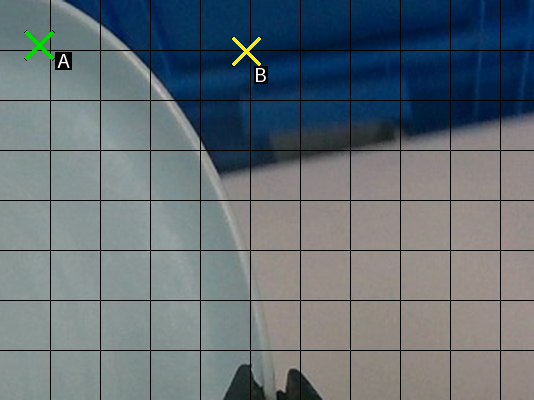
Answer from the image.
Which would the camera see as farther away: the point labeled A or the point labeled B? I think the point labeled B.
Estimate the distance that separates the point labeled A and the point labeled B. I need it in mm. Roughly 301 millimetres in a straight line.
